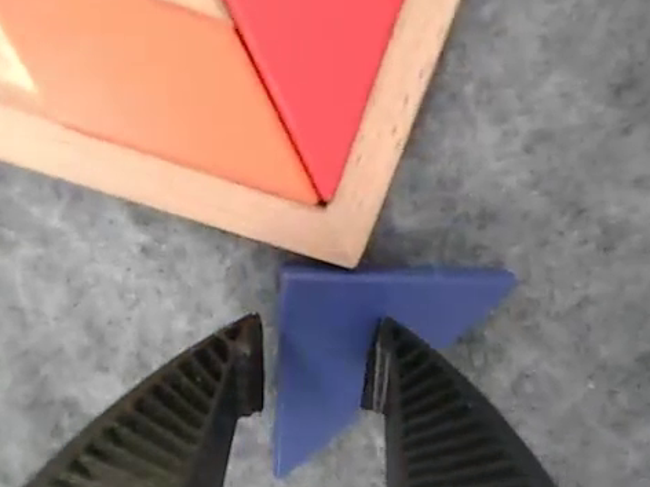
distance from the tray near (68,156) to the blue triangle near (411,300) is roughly 3 inches
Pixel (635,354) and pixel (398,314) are 2 inches apart.
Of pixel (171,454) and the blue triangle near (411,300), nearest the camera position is pixel (171,454).
